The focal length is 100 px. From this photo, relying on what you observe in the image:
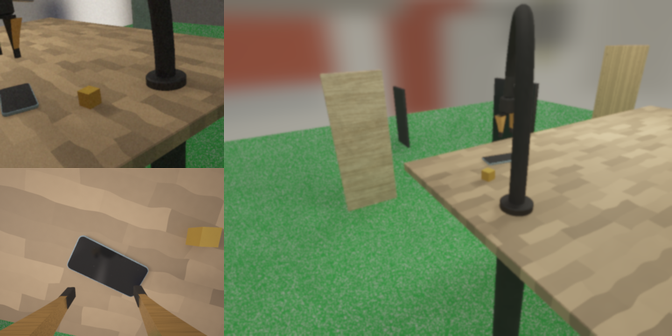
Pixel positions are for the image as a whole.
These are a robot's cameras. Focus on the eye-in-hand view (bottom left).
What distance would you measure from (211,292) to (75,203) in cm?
33.3

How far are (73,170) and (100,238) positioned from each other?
125 mm

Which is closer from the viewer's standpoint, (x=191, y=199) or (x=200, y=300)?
(x=191, y=199)

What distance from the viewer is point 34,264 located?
20.6 centimetres

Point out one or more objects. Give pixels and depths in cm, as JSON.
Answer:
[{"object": "cube", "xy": [203, 236], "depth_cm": 16.7}, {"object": "phone", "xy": [106, 266], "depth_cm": 19.9}]

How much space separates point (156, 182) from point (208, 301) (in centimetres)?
27.0

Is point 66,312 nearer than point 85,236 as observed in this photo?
No

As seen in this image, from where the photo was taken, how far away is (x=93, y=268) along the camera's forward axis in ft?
0.655

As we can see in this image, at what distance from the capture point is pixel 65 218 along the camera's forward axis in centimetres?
19.2

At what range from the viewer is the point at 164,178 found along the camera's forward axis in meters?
0.182

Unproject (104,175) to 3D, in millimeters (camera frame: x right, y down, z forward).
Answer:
(-13, -134, 180)

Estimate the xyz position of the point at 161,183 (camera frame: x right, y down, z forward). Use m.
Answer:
(0.088, -0.123, 0.183)

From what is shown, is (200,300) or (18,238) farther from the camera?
(200,300)

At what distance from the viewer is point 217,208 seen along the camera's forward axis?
0.191m

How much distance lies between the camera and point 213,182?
0.602 ft

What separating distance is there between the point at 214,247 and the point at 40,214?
1.124 feet

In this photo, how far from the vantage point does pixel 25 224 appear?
19.3 centimetres

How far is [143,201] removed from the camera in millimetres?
188
